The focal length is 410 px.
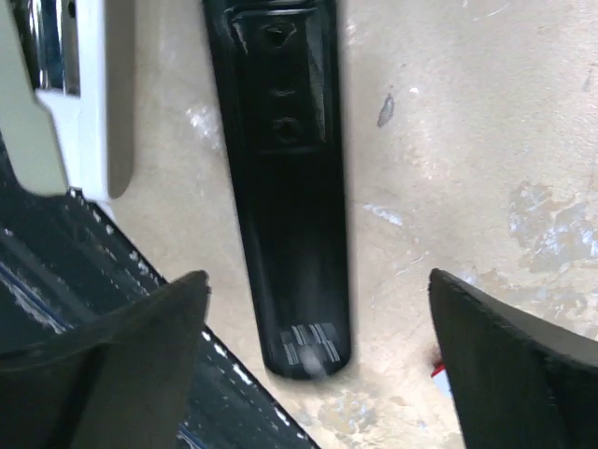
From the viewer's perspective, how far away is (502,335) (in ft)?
0.304

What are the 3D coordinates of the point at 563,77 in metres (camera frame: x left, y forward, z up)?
(-0.117, 0.173, 0.065)

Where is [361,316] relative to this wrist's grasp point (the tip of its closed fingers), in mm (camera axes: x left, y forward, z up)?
(-30, 85, -25)

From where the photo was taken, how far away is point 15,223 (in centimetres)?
20.2

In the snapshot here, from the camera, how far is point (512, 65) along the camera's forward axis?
6.72 inches

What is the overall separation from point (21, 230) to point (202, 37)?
0.129 m

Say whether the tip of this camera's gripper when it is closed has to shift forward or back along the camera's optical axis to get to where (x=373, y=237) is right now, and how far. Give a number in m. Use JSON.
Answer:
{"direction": "forward", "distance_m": 0.061}

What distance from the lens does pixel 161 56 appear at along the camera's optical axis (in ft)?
0.560

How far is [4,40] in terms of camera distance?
0.470ft

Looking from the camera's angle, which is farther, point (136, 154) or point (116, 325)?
point (136, 154)

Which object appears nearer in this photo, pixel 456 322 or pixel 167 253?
pixel 456 322

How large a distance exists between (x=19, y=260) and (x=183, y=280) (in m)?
0.130

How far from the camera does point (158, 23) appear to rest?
165 mm

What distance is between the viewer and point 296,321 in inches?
6.64

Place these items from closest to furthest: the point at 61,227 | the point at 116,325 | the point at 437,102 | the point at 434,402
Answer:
the point at 116,325 → the point at 437,102 → the point at 61,227 → the point at 434,402

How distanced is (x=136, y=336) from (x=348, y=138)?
0.126 metres

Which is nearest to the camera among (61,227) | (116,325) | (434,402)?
(116,325)

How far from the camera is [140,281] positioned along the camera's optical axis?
0.715 ft

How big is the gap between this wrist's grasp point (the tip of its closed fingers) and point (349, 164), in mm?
74

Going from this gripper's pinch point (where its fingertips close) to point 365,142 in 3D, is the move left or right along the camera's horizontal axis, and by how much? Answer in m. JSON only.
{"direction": "right", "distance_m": 0.025}

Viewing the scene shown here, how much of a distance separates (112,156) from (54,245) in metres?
0.072

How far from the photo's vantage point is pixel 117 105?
0.533 feet

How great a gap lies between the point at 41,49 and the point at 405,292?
0.197 m

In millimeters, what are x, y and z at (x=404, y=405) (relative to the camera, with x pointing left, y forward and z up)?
(-71, 266, -121)

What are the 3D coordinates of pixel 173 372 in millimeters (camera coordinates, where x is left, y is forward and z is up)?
(37, 121, -44)

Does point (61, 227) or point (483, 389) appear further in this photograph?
point (61, 227)

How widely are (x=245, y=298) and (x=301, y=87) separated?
0.425 feet
